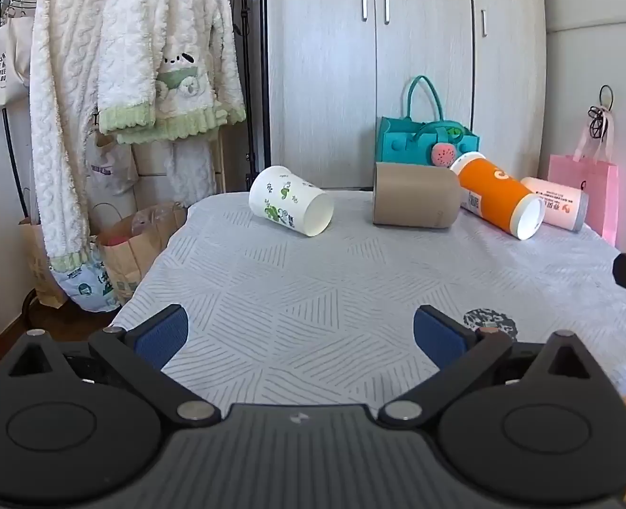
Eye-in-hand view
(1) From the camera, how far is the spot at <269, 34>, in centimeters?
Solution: Looks like 90.6 cm.
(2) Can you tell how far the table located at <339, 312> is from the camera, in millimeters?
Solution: Somewhere near 280 mm.
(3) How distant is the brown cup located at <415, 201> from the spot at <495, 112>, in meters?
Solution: They're about 0.962 m apart.
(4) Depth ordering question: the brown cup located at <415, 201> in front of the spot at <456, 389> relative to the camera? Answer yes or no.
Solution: no
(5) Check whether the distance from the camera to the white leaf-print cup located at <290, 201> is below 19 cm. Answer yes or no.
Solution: no
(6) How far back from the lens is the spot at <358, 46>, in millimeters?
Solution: 945 mm.
